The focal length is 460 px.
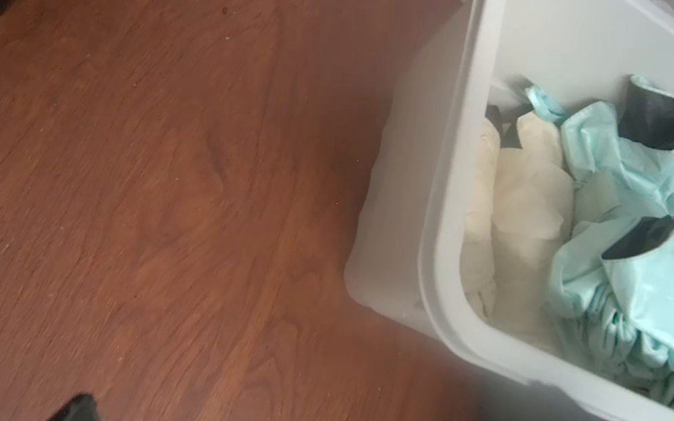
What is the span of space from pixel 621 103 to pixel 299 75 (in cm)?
22.7

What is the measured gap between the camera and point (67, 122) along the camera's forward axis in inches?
10.40

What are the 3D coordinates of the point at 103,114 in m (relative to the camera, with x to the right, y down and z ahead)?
(-0.145, -0.056, 0.273)

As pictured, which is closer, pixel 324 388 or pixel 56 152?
pixel 56 152

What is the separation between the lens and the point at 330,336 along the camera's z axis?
311 mm

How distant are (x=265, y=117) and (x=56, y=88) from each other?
0.13 m

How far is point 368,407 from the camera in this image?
31.4 cm

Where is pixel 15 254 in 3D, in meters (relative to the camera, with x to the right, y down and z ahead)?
(-0.175, 0.021, 0.248)

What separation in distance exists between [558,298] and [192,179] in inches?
9.20

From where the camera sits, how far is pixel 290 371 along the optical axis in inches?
11.74

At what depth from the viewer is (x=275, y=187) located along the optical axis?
1.016ft

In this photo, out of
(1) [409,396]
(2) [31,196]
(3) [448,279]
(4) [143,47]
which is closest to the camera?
(3) [448,279]

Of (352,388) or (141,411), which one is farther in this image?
(352,388)

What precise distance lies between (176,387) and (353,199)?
156 mm

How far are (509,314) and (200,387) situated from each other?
19.5cm

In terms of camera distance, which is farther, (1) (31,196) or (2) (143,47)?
(2) (143,47)

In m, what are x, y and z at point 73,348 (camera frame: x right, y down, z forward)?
(-0.143, 0.068, 0.254)

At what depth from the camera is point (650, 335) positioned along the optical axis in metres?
0.26

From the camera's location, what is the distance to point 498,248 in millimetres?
325

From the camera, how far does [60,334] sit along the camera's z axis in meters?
0.25

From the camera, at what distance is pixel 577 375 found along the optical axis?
0.19 m

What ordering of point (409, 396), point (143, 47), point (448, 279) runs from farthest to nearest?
point (409, 396)
point (143, 47)
point (448, 279)

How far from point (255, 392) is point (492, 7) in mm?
241
